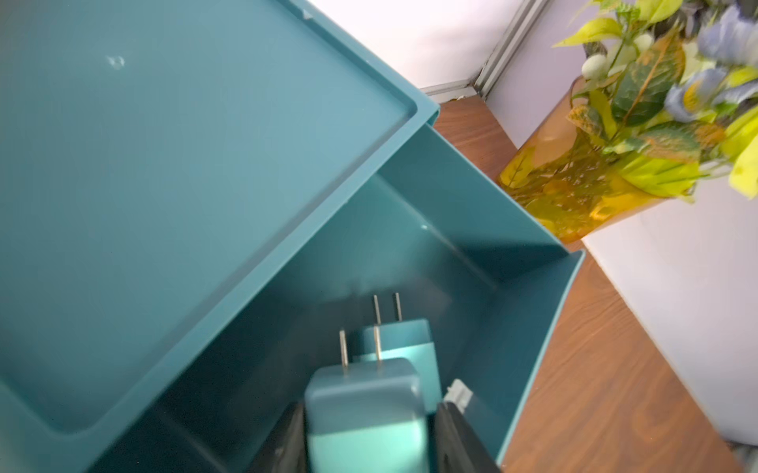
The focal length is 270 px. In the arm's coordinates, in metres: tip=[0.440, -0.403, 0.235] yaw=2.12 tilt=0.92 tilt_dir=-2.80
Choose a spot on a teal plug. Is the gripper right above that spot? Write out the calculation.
Teal plug: at (362, 393)
Where the gripper would land: (378, 397)
Gap right in the picture ≈ -0.009 m
Gap up in the picture ≈ 0.003 m
Picture right, in the arm's axes = (cos(yaw), sin(yaw)) = (cos(2.12), sin(2.12)) = (-0.522, 0.853)
Picture up, in the arm's axes = (-sin(yaw), cos(yaw)) = (-0.853, -0.522)
Move = gap right · picture right + gap up · picture up = -0.009 · (-0.522, 0.853) + 0.003 · (-0.853, -0.522) = (0.002, -0.009) m
Goal = tip + move = (0.440, -0.403) + (0.002, -0.009) = (0.442, -0.412) m
Length of the move = √(0.002² + (-0.009)²) = 0.009 m
Lined up (within 0.02 m)? 0.009 < 0.02, so yes
